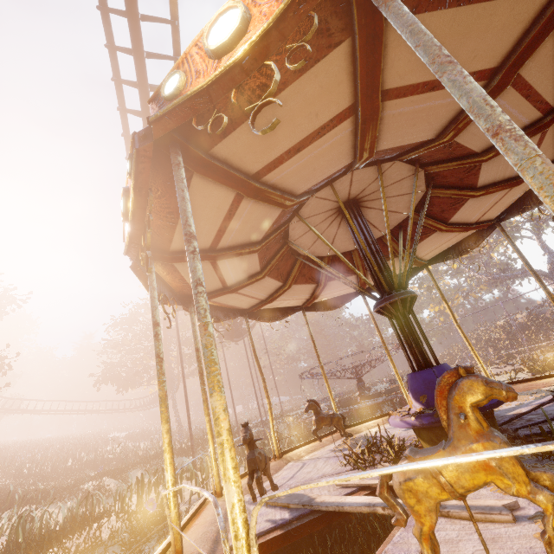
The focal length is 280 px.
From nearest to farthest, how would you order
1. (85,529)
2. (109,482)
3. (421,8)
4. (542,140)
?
(421,8) < (542,140) < (85,529) < (109,482)

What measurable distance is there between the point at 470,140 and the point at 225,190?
3276mm

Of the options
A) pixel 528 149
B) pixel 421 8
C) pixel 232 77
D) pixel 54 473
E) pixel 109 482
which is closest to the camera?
pixel 528 149

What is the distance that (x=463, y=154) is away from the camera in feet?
13.2

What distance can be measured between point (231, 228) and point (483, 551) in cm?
372

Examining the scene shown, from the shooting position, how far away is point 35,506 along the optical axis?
521 inches

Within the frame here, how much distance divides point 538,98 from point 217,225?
4.13m

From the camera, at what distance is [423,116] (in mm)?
3029

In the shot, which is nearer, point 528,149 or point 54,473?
point 528,149

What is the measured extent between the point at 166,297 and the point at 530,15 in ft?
18.0

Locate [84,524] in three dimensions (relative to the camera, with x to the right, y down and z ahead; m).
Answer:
(-5.49, 7.04, 7.89)

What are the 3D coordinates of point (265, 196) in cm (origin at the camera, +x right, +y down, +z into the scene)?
(-14, -98, 337)

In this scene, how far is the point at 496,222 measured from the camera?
6.39 metres

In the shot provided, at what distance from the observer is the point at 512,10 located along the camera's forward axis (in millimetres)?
2307

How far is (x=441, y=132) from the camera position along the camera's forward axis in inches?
133

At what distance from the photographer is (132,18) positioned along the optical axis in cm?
807

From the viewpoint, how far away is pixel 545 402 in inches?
177

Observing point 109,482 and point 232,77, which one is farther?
point 109,482

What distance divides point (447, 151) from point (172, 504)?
5.50 metres

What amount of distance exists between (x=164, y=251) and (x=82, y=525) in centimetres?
823

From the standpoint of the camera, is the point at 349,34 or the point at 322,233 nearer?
the point at 349,34

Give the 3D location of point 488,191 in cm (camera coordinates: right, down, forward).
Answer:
(375, -151, 491)

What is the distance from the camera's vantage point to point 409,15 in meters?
1.61
